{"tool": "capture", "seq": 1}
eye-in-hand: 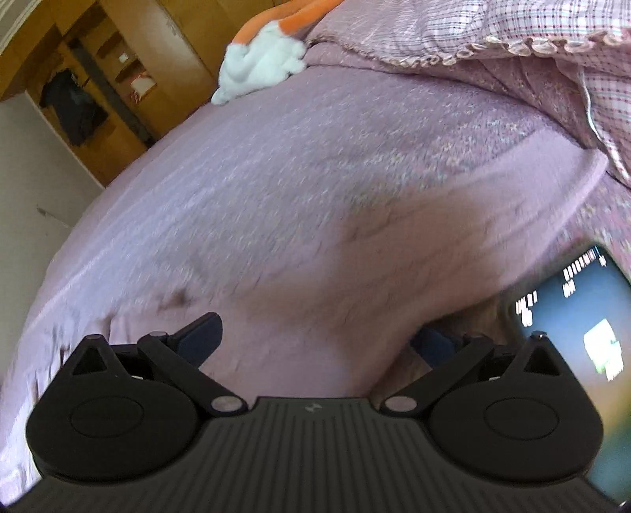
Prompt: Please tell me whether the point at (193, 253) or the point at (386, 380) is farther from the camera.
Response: point at (193, 253)

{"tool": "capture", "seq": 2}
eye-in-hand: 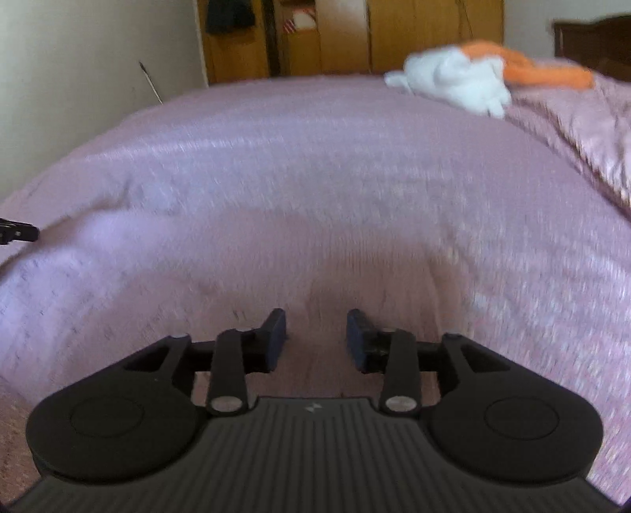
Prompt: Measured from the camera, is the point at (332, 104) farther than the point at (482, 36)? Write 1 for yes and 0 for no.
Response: 0

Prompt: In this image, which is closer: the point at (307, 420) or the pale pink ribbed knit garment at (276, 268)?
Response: point at (307, 420)

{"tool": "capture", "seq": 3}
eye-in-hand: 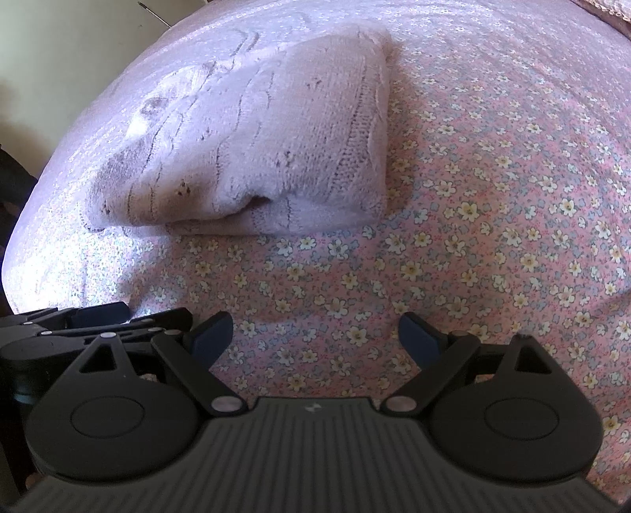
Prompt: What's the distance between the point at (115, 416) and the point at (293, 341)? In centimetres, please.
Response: 12.7

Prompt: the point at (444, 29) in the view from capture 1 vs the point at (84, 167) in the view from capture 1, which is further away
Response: point at (84, 167) in the view from capture 1

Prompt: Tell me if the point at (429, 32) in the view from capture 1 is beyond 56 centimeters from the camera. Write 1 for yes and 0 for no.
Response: 0

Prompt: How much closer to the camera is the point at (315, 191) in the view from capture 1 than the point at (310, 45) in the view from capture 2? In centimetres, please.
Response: 205.1

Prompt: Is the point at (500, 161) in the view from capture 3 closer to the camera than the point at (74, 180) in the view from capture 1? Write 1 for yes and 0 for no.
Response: 1

